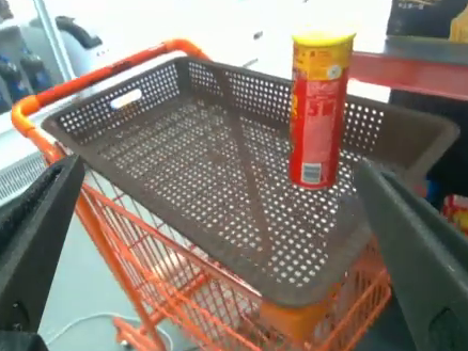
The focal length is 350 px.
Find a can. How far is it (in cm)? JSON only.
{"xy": [323, 47], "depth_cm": 36.5}
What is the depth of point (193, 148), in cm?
60.6
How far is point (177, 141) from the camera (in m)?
0.628
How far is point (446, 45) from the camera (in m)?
0.498
